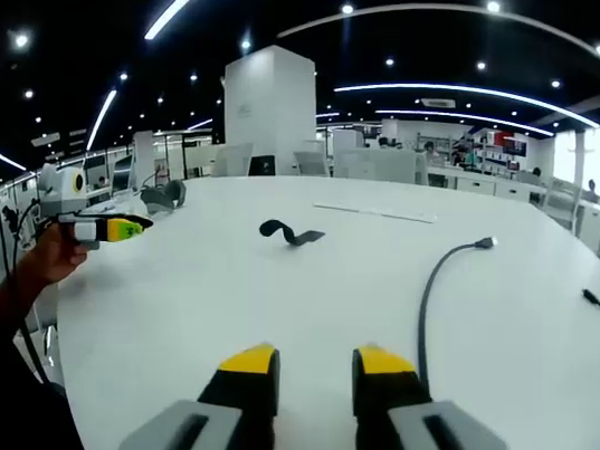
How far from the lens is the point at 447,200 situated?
0.630 metres

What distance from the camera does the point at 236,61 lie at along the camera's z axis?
2761 millimetres

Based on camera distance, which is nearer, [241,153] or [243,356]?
[243,356]

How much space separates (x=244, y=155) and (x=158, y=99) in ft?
13.849

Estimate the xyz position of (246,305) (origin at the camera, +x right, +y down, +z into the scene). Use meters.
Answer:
(-0.052, 0.076, 0.211)

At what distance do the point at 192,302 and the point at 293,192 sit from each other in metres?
0.618

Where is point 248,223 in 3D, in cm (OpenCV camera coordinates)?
(-10.3, -0.2, 46.5)

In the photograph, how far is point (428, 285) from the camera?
0.208 m

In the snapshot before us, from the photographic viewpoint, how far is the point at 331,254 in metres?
0.314

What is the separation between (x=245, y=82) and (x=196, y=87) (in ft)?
6.387

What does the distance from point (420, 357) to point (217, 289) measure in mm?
206

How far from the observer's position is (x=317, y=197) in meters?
0.696

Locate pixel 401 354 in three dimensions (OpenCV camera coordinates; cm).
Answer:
(7.2, 9.3, 13.8)

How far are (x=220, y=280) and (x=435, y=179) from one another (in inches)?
109.05

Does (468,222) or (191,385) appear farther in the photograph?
(468,222)

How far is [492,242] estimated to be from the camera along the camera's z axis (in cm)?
28.3

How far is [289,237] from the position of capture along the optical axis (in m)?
0.335

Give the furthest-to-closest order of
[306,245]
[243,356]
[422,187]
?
[422,187] → [306,245] → [243,356]

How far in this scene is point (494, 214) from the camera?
468mm

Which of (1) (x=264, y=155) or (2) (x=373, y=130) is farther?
(2) (x=373, y=130)

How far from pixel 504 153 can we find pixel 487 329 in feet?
18.006

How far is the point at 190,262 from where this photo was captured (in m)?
0.303

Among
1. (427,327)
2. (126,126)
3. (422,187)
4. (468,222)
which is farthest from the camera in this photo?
(126,126)
